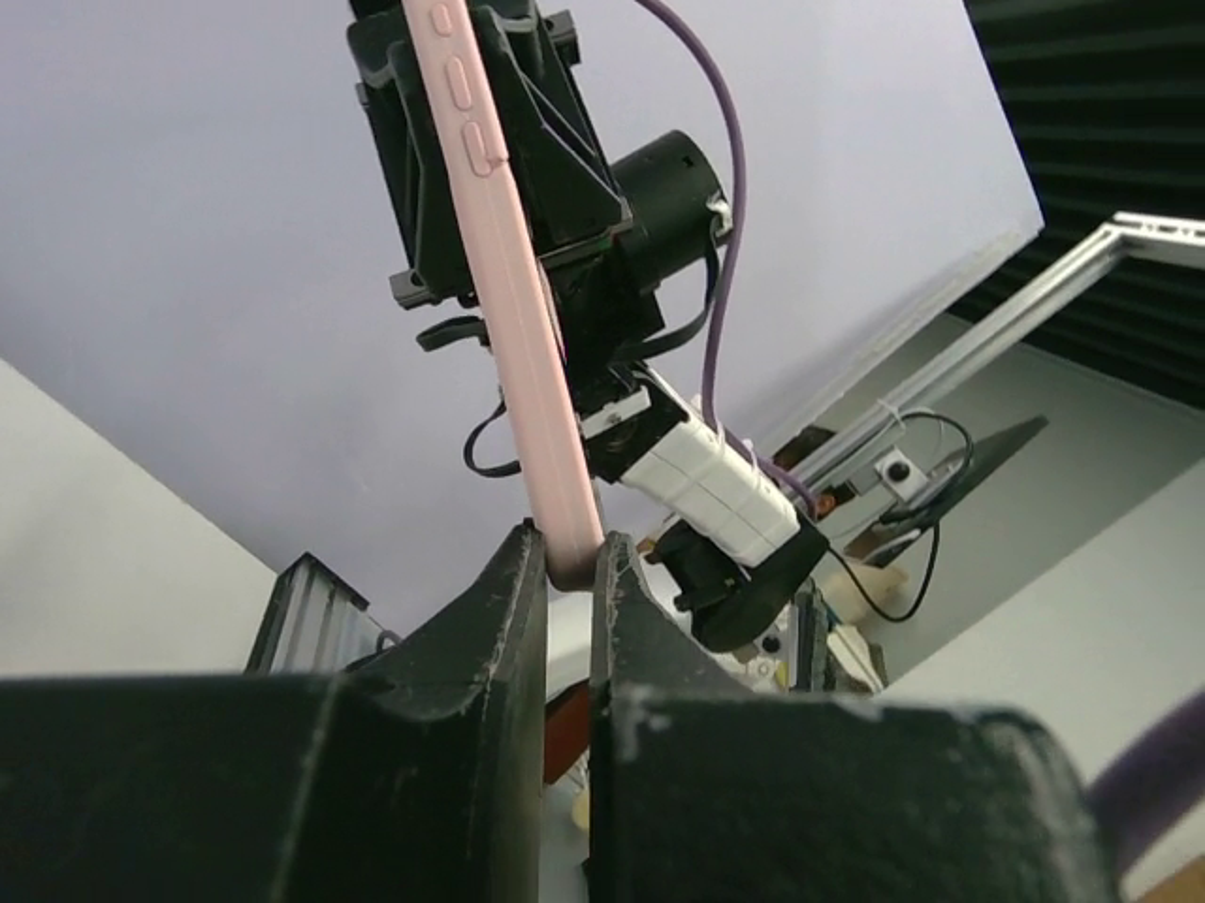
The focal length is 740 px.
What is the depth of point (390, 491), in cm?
79.2
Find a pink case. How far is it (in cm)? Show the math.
Location: (509, 277)
Edges: (479, 298), (544, 281)
Span in the image = sqrt((544 - 479)^2 + (298 - 281)^2) = 67 px
Actual span: about 1.3 cm
Depth = focal length * actual span / span in the image = 740 * 1.3 / 67 = 14.4 cm
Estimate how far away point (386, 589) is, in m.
0.836
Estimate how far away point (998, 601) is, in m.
2.610
